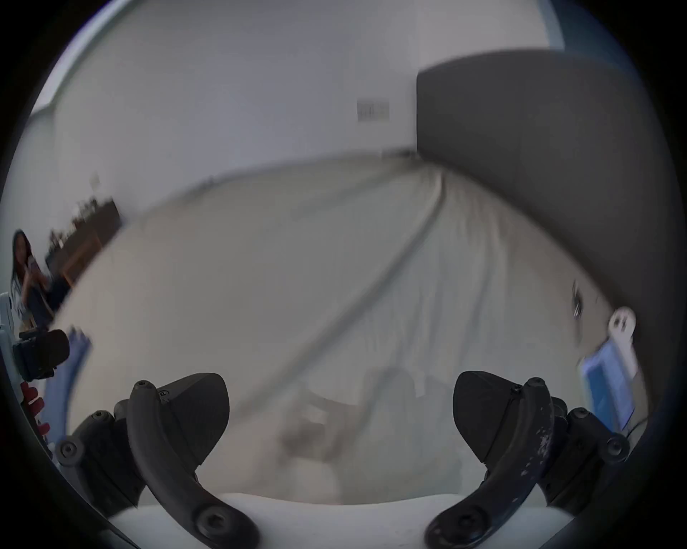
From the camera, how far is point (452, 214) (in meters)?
0.399

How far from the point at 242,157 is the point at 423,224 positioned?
3.552 feet

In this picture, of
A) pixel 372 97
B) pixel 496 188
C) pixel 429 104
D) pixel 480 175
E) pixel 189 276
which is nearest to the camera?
pixel 189 276

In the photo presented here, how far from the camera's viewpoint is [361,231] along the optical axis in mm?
369

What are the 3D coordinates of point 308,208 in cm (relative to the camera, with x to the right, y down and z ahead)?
(-8.3, -16.0, 47.0)

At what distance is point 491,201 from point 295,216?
1.765 feet

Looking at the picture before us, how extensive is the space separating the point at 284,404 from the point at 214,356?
0.114m

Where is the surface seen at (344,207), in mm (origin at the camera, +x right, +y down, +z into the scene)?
(1, -159, 458)

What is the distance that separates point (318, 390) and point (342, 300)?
0.378ft

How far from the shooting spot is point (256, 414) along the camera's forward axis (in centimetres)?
15.9

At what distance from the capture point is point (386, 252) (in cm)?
31.9

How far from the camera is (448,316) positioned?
0.223m

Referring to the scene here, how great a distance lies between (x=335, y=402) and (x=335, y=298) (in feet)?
0.424

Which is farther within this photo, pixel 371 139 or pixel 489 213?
pixel 371 139

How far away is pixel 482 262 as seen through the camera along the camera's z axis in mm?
281

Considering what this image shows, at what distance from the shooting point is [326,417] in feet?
0.519

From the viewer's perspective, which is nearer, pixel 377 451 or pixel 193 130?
pixel 377 451

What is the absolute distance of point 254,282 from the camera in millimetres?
297

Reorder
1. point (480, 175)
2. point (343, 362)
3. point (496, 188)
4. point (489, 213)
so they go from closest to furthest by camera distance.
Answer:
point (343, 362) < point (489, 213) < point (496, 188) < point (480, 175)

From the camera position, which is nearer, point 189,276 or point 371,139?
point 189,276

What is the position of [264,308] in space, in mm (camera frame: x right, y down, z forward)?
(-106, 46, 258)

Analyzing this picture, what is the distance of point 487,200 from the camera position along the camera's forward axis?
45.7 cm

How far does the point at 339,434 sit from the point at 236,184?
1021mm
